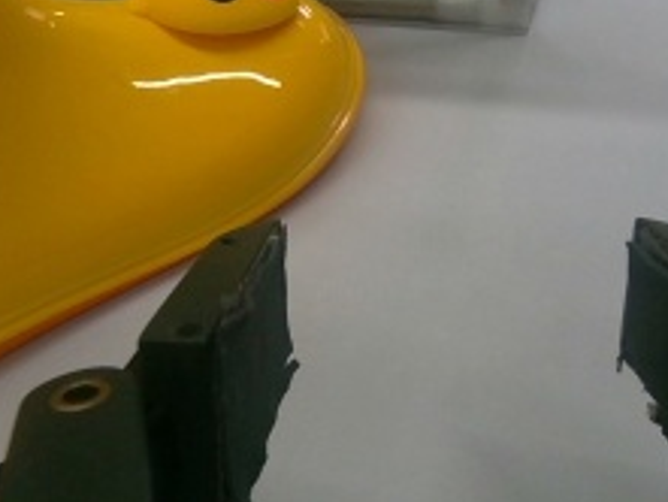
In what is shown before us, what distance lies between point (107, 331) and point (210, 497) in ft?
0.379

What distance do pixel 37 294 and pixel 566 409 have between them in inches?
5.13

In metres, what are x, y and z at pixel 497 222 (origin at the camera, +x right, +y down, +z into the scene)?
(0.045, -0.008, 0.177)

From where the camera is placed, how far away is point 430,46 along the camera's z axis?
23.1cm

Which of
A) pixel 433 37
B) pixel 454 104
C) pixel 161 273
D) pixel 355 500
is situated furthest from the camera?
pixel 433 37

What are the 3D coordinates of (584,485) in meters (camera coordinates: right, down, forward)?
(0.052, 0.048, 0.132)

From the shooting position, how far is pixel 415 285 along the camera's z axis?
6.70 inches

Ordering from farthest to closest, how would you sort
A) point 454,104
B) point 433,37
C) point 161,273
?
1. point 433,37
2. point 454,104
3. point 161,273

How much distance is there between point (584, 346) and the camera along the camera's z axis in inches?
5.93

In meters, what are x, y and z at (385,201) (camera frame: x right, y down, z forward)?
(0.015, -0.015, 0.190)

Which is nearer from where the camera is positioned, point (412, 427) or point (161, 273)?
point (412, 427)

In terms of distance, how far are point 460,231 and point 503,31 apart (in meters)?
0.092

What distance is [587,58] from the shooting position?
0.694 ft

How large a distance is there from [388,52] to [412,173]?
0.062 m

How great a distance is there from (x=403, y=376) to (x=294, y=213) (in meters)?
0.062

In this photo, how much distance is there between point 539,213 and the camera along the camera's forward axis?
17.6 centimetres

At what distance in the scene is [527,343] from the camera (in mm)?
154

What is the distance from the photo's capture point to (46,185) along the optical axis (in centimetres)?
16.5

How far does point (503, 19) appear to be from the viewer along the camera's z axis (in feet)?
0.743

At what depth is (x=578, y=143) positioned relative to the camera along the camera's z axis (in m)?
0.189

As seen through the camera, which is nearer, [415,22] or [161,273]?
[161,273]

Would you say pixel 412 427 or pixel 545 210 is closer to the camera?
pixel 412 427

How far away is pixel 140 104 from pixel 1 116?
0.102ft
